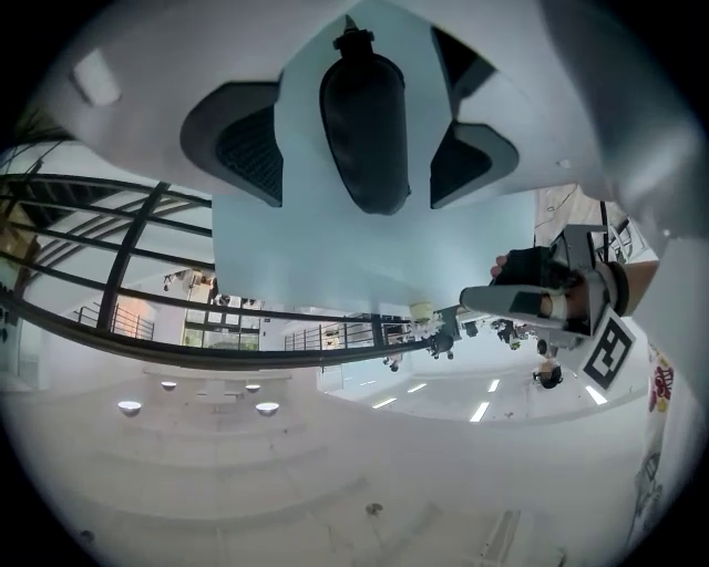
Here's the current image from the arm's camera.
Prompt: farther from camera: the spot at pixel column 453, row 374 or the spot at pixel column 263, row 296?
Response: the spot at pixel column 453, row 374

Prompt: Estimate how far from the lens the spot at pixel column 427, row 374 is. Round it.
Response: 597 centimeters

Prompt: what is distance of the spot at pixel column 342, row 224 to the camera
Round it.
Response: 29 centimeters

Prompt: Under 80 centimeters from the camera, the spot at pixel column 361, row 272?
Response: yep

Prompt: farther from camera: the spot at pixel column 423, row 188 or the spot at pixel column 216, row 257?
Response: the spot at pixel column 216, row 257

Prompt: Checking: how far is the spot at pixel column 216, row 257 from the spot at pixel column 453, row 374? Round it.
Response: 741 centimeters

